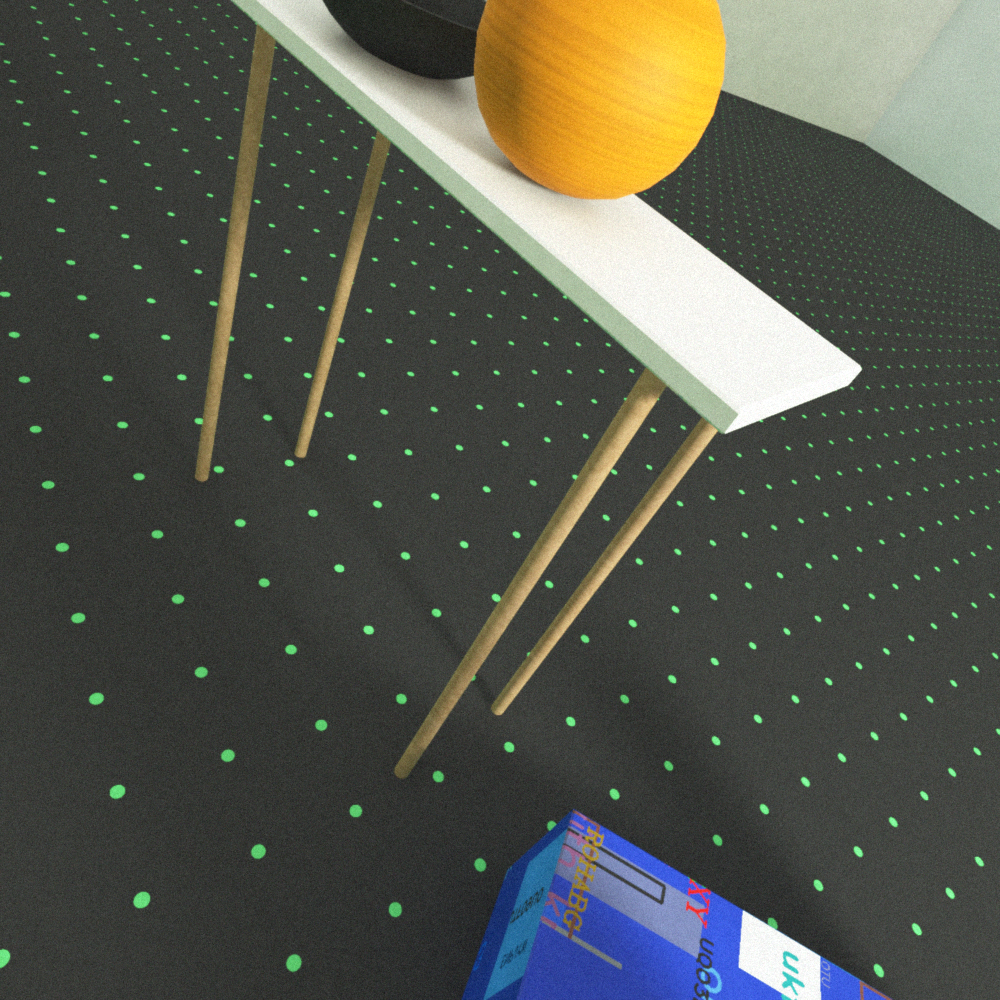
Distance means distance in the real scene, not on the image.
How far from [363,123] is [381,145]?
70.1 cm

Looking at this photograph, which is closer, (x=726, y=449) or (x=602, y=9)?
(x=602, y=9)

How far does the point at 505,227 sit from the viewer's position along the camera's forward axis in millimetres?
197

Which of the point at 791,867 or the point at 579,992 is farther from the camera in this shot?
the point at 791,867

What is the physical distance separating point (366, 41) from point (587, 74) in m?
0.106

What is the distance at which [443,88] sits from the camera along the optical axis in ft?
0.844

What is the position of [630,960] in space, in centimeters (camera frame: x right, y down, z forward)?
(4.5, 15.9, 24.4)

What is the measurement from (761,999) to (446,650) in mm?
210

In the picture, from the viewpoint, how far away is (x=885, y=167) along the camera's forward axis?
2.932m

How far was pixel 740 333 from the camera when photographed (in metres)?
0.197

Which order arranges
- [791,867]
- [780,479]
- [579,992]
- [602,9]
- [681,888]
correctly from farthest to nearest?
[780,479]
[791,867]
[681,888]
[579,992]
[602,9]

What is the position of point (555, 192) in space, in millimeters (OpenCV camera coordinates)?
(18, -97, 222)

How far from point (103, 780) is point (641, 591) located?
13.13 inches

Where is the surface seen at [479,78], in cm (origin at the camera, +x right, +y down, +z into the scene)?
(-0.6, -11.9, 19.9)

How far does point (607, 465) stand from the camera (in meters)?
0.201

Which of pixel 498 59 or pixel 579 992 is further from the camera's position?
pixel 579 992

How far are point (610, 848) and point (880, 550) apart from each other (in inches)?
19.91

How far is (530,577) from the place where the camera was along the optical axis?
9.20 inches

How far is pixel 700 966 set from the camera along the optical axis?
0.251 meters

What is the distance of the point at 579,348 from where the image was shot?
71.2 centimetres

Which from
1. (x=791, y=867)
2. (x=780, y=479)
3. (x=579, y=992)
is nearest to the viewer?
(x=579, y=992)

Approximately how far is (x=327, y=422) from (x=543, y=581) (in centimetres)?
18.5

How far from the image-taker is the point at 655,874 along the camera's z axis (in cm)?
26.9
